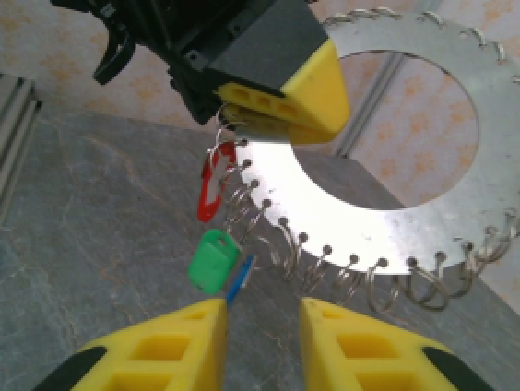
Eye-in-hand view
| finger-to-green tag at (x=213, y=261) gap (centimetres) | 6.4 |
